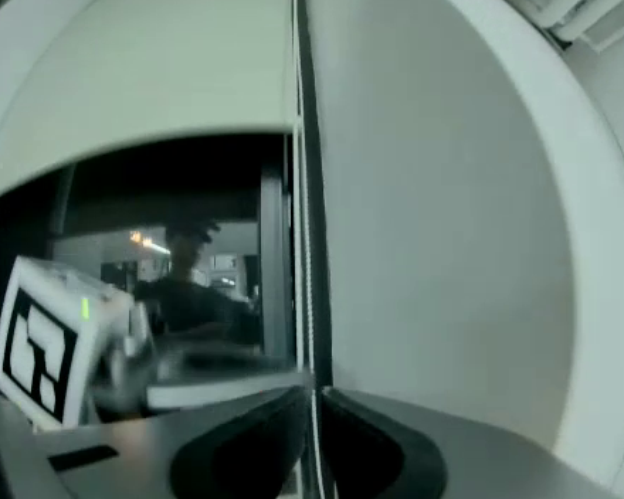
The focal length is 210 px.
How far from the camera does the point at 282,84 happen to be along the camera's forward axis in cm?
29.8

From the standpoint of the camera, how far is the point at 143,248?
0.295 metres

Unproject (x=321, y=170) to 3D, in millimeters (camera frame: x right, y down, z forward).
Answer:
(13, -108, 287)

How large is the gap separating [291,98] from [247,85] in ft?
0.235

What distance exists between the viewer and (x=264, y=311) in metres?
0.276

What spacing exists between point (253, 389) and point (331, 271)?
0.551 feet

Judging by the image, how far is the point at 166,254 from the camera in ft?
0.982

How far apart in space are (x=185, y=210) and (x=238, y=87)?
211 mm

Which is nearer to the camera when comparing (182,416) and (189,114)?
(182,416)

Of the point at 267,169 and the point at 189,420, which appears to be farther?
the point at 267,169

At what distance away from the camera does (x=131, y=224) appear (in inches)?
11.74

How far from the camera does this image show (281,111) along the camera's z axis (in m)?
0.288

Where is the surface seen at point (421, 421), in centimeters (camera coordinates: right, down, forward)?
(3.9, 5.9, 5.6)

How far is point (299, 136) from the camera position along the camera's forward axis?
0.952ft

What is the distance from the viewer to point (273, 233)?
0.295 m

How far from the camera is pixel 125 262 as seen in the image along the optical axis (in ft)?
0.944

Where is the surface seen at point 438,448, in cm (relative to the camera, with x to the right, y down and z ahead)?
(3.6, 5.4, 4.0)

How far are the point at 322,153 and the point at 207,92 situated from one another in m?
0.202

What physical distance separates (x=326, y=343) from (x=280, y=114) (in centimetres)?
32.1

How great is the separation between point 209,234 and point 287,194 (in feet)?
0.444
